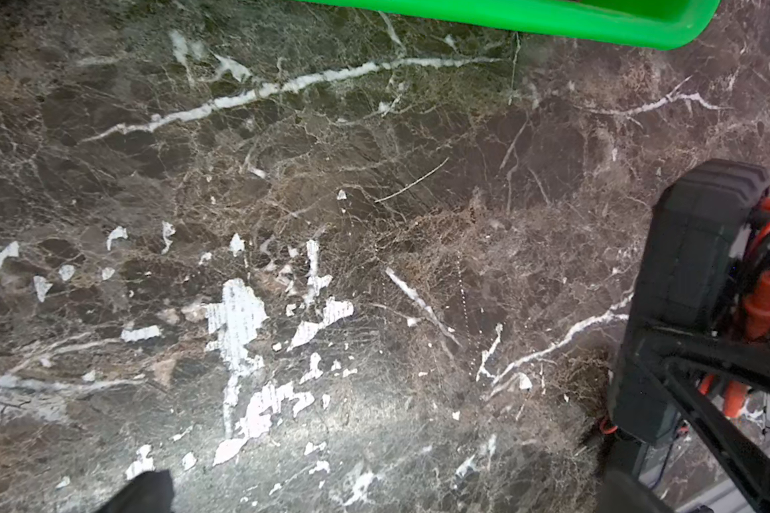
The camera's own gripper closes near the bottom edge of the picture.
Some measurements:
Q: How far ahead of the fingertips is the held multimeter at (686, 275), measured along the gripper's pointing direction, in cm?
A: 8.9cm
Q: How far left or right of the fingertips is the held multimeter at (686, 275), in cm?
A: 11.9cm to the right
